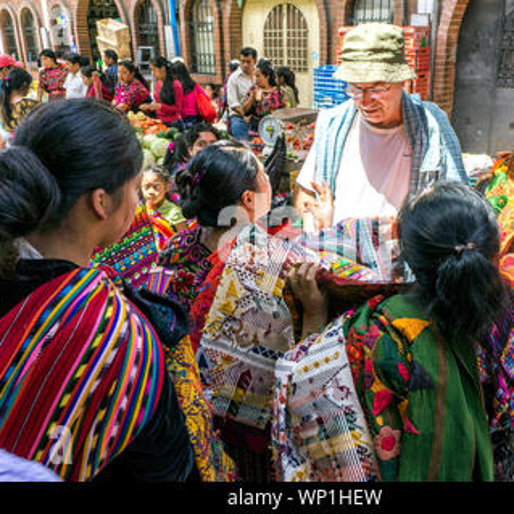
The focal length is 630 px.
The distance from the camera to the eyeglasses is 2.50 m.
Between the surface at column 476, row 348 and the surface at column 105, row 389, the object deeper in the scene is the surface at column 476, row 348.
The depth of the surface at column 414, row 347 is 1.61 m.
The distance between the camera and the surface at column 474, row 253 comes out to 1.56 m.
Measured in 3D, the distance from the surface at column 414, row 347 to the eyeglasses at pixel column 369, row 91 is 1.25 m.
A string stretched from the surface at column 474, row 253 to the surface at column 476, row 348 would measure 0.27 m.
